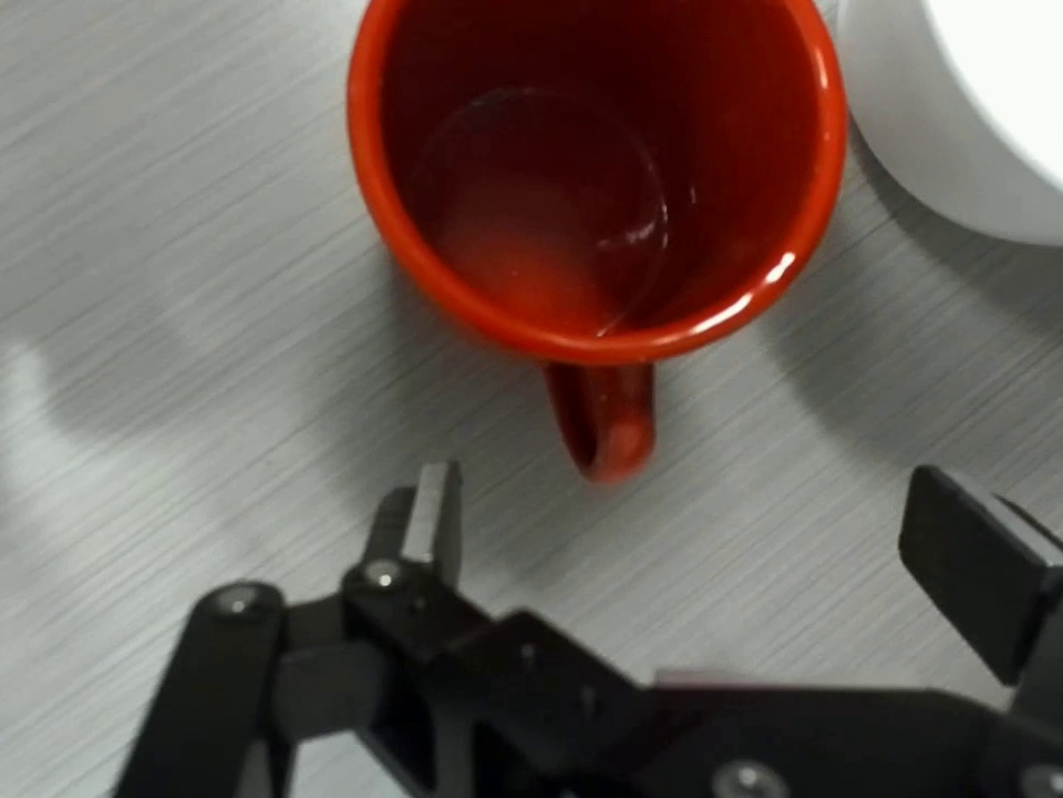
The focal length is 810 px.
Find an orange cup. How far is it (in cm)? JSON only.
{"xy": [526, 211], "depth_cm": 22.0}
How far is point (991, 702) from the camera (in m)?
0.239
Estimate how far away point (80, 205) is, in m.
0.209
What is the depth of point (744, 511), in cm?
23.2
